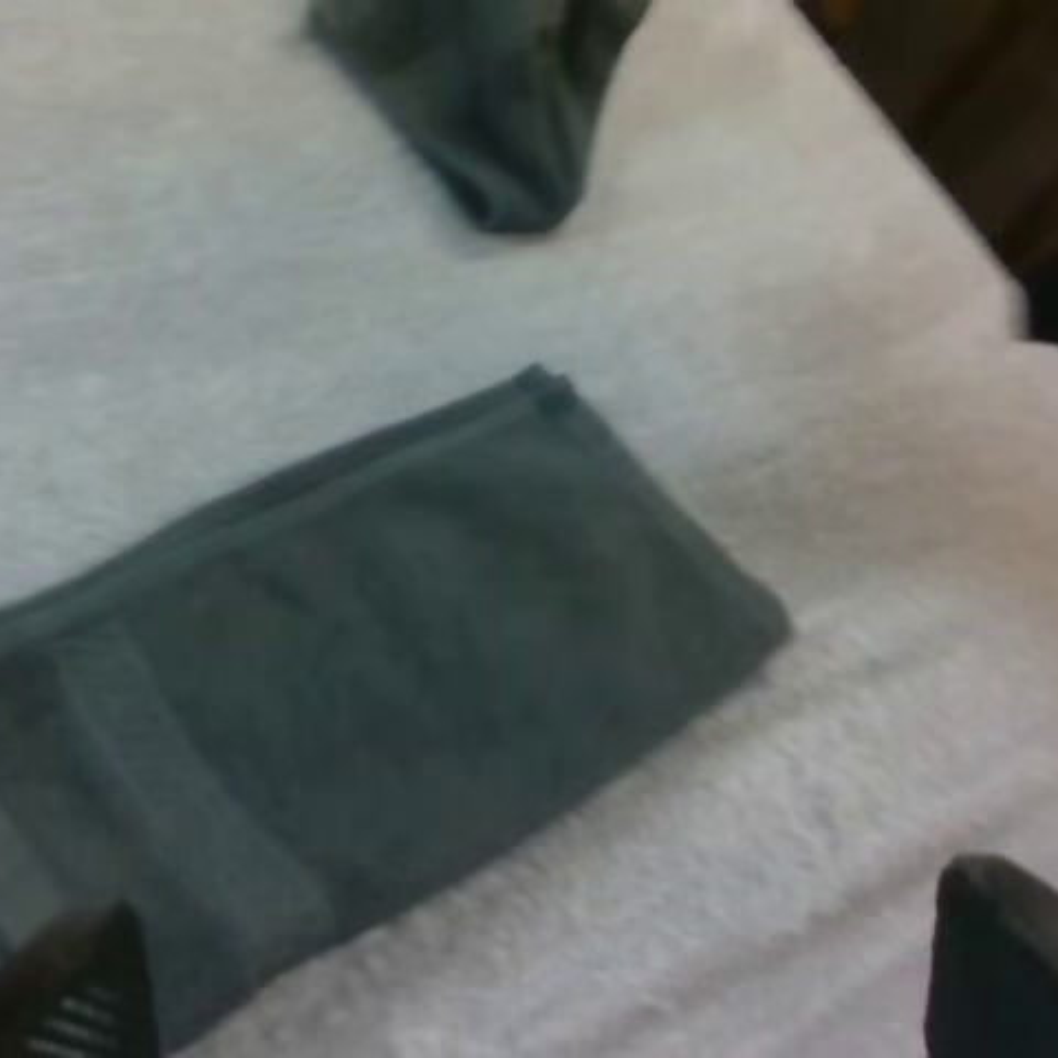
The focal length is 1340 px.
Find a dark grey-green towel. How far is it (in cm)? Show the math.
Pixel: (331, 693)
Edges: (228, 497), (448, 884)
Size in the image = √((448 − 228)² + (884 − 497)²) = 445 px
True size ≈ 12.8 cm
Distance = focal length × true size / size in the image = 1340 × 12.8 / 445 = 38.5 cm
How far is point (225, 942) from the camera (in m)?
0.322
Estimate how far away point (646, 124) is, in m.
0.561
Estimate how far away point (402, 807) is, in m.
0.359
